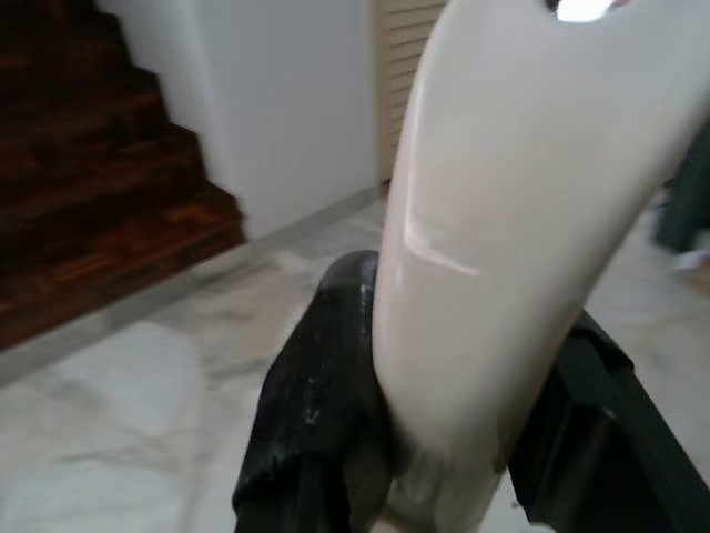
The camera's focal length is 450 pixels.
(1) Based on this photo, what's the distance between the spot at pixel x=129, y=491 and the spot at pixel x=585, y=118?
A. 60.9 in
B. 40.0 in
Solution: B. 40.0 in
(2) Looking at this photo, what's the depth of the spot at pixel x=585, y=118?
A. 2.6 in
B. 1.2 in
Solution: A. 2.6 in
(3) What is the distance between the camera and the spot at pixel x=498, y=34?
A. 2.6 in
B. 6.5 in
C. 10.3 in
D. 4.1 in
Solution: A. 2.6 in
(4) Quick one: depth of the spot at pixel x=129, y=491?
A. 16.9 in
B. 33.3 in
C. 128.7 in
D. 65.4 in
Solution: B. 33.3 in
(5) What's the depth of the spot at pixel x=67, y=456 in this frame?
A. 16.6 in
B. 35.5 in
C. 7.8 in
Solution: B. 35.5 in
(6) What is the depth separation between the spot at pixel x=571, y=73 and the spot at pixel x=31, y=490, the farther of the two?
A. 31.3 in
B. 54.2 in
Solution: A. 31.3 in
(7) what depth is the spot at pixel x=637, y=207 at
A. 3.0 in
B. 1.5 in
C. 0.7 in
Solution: A. 3.0 in
